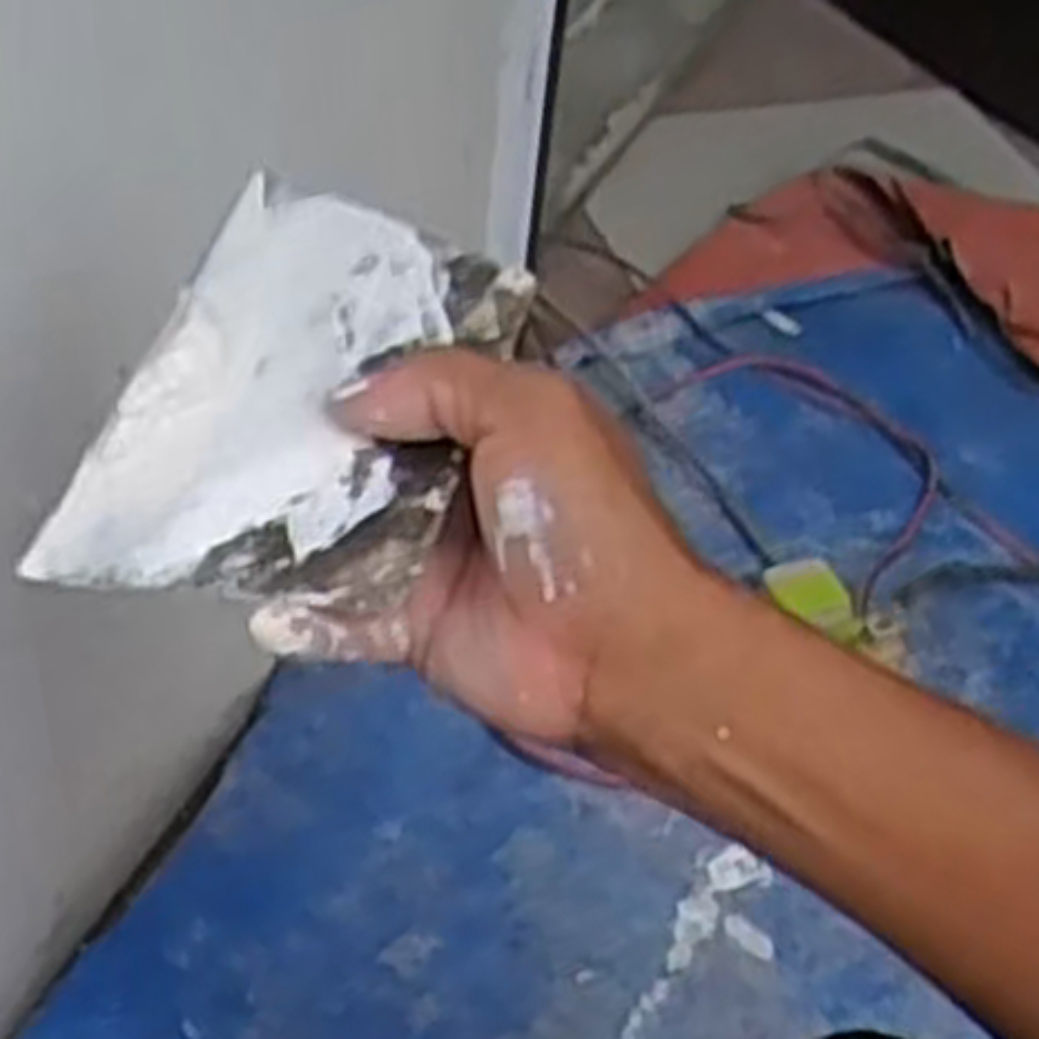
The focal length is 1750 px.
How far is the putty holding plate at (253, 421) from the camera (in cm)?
46.7
